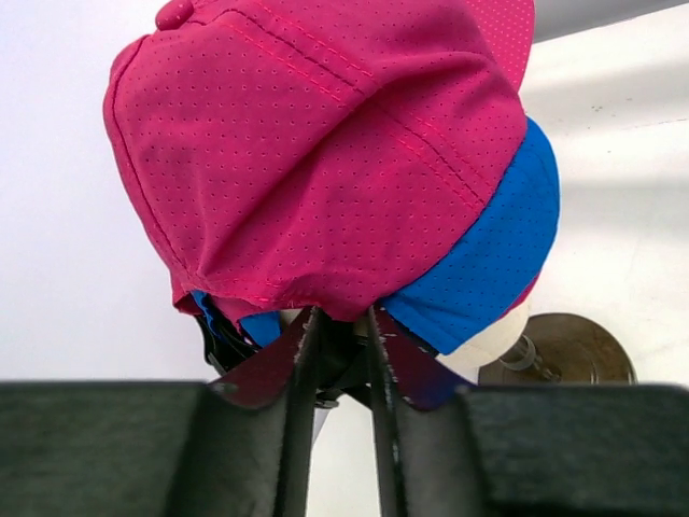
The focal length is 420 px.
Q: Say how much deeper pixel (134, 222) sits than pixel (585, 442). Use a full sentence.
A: The camera's distance to pixel (134, 222) is greater than its distance to pixel (585, 442) by 402 mm.
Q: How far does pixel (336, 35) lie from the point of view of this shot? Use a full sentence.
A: The distance between the lens and pixel (336, 35) is 127 mm.
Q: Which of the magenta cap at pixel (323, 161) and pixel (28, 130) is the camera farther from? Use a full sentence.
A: Between the magenta cap at pixel (323, 161) and pixel (28, 130), the one lying at greater depth is pixel (28, 130).
